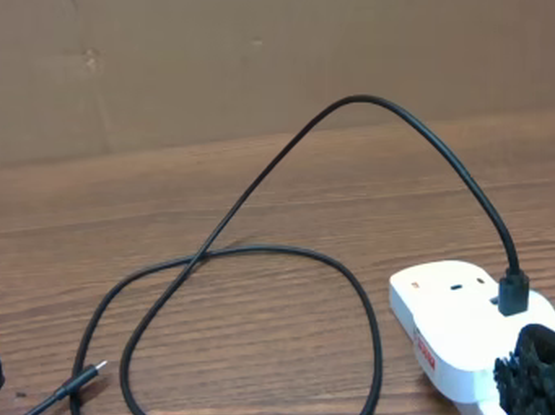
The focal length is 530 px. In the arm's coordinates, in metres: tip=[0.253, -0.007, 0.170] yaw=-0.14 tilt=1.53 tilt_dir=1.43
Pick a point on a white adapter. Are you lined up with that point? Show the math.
White adapter: pixel (463, 334)
Where the gripper would land if lowered vertically: below the image
Offset right in the image: about 0.087 m
Offset up in the image: about 0.122 m
Image right, in the arm's axes = (cos(yaw), sin(yaw)) = (cos(-0.14), sin(-0.14)) = (0.990, -0.140)
Image up, in the arm's axes = (-sin(yaw), cos(yaw)) = (0.140, 0.990)
Move = offset right * image right + offset up * image up = 0.087 * (0.990, -0.140) + 0.122 * (0.140, 0.990) = (0.103, 0.109) m
Target = tip + move = (0.253, -0.007) + (0.103, 0.109) = (0.356, 0.102) m
Distance to move = sqrt(0.103^2 + 0.109^2) = 0.150 m
Lined up (within 0.02 m)? 0.150 >= 0.02, so no
